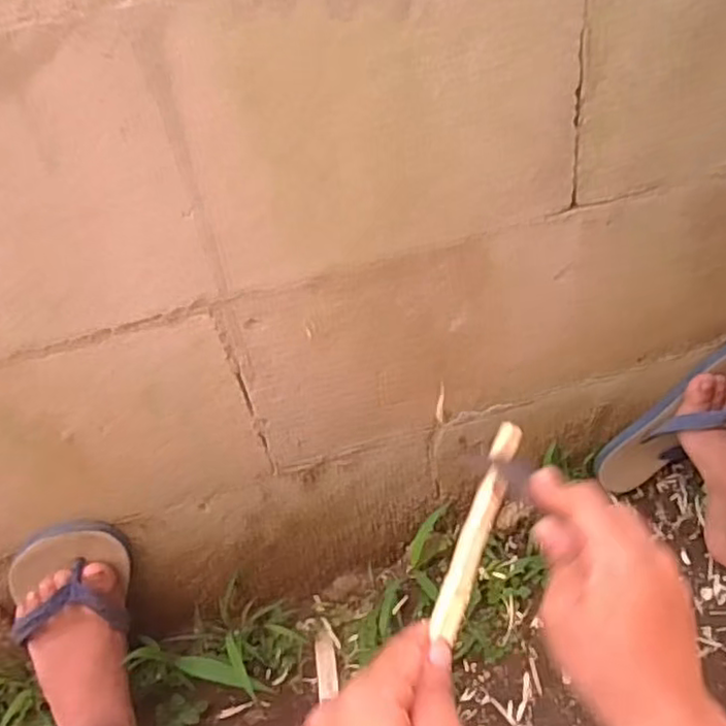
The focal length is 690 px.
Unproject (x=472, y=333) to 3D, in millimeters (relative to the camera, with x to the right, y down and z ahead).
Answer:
(102, -27, 631)

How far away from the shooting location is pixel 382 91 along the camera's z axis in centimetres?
47.9

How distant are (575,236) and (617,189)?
1.94 inches

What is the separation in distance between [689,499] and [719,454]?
0.12m

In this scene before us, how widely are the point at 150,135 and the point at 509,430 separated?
294 millimetres

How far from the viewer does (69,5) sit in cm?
41.3

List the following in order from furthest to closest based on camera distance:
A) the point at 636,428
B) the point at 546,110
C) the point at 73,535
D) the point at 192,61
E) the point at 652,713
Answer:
the point at 636,428 → the point at 73,535 → the point at 546,110 → the point at 192,61 → the point at 652,713

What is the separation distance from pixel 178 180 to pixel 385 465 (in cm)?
35.1

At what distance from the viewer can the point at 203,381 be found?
59.2 cm

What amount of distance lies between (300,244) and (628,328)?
0.34 m

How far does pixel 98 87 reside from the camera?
441 mm

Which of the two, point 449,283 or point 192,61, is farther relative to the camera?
point 449,283

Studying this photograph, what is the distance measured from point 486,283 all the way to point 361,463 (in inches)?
8.98

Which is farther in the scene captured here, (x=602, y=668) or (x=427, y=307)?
(x=427, y=307)

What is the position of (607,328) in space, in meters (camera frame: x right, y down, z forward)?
(0.242, -0.034, 0.663)

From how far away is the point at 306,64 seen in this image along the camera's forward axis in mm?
459

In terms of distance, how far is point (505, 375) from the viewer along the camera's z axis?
67.7cm

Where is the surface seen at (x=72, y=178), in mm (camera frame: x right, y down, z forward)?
(-185, -117, 473)

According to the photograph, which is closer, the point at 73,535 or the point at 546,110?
the point at 546,110

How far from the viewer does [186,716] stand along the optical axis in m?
0.72

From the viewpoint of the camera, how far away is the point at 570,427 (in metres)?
0.74

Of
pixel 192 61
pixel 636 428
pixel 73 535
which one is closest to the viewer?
pixel 192 61

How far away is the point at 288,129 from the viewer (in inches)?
19.01
